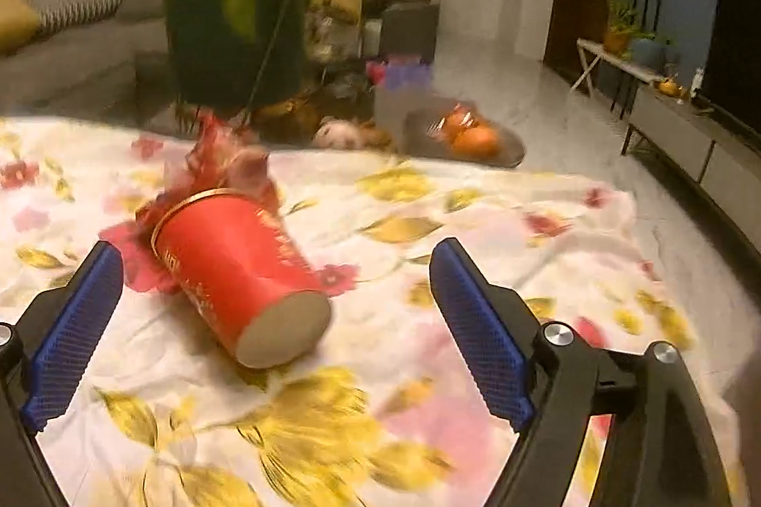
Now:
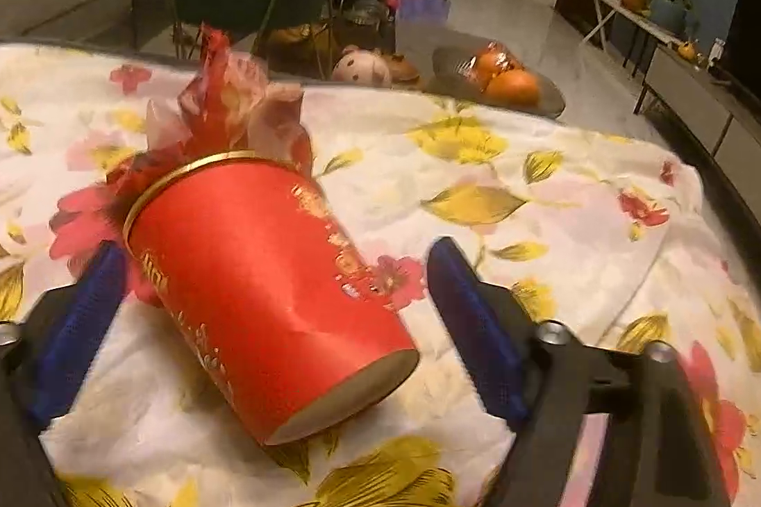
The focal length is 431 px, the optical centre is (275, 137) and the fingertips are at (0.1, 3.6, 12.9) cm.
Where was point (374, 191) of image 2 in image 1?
[325, 223]
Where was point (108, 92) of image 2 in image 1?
[130, 158]
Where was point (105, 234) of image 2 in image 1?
[134, 253]
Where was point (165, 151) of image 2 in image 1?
[177, 190]
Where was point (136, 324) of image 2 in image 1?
[158, 305]
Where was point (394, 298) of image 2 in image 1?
[330, 289]
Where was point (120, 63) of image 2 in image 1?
[137, 136]
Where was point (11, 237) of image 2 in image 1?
[66, 255]
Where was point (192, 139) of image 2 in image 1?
[194, 183]
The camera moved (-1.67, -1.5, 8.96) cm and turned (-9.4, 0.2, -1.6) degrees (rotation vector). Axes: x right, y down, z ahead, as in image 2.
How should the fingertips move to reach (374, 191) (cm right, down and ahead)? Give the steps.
Match in image 1: (325, 223)
Lens distortion: small
With the camera's turn undone = (325, 223) rotated by (9.4, -0.2, 1.6) degrees = (321, 152)
Disparity in x = 321 - 374 = -53 px
Pixels from centre = 321 - 275 = 46 px
Depth = (focal length · move right - pixels from centre · move ahead) / disparity = (431 · (-1.67) - 46 · 8.96) / (-53) = (-719.77 - 412.16) / (-53) = -1131.93 / (-53) = 21.4 cm
Right of the camera = (x - centre x) · depth / focal length = (374 - 275) · 21.4 / 431 = 4.9 cm
Down from the camera = (y - centre y) · depth / focal length = (191 - 137) · 21.4 / 431 = 2.7 cm
Offset = (right, down, depth) - fingertips = (4.9, 2.7, 21.4) - (0.1, 3.6, 12.9) = (4.8, -0.9, 8.5) cm
Between the fingers? no
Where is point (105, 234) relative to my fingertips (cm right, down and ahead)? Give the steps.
Match in image 1: (134, 253)
Lens distortion: small
With the camera's turn undone = (134, 253) rotated by (9.4, -0.2, 1.6) degrees = (134, 176)
Disparity in y = 176 - 234 = -58 px
Pixels from centre = 176 - 137 = 39 px
Depth = (focal length · move down - pixels from centre · move ahead) / disparity = (431 · (-1.5) - 39 · 8.96) / (-58) = (-646.5 - 349.44) / (-58) = -995.94 / (-58) = 17.2 cm
Right of the camera ≈ -7.3 cm
Down from the camera ≈ 4.2 cm
Offset = (right, down, depth) - fingertips = (-7.3, 4.2, 17.2) - (0.1, 3.6, 12.9) = (-7.4, 0.6, 4.3) cm
Between the fingers? no
